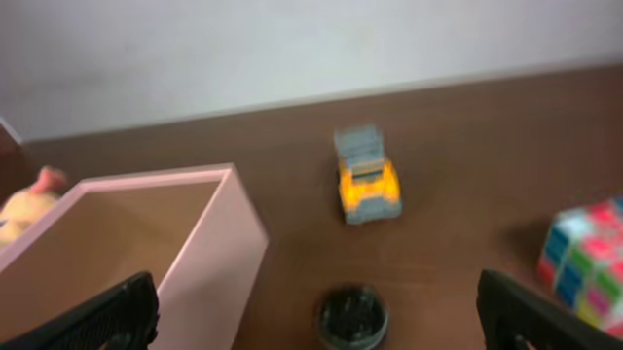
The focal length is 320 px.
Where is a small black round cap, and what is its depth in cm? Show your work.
Pixel: (351, 316)
Edge pixels: (315, 317), (387, 317)
Apparent span = 387 − 315 = 72 px
Real span ≈ 5.3 cm
Depth = focal length × real span / apparent span = 320 × 5.3 / 72 = 23.6 cm
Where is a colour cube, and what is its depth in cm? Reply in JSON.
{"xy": [584, 262], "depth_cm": 19.7}
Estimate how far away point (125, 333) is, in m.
0.08
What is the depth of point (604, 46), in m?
0.49
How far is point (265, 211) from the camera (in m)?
0.39
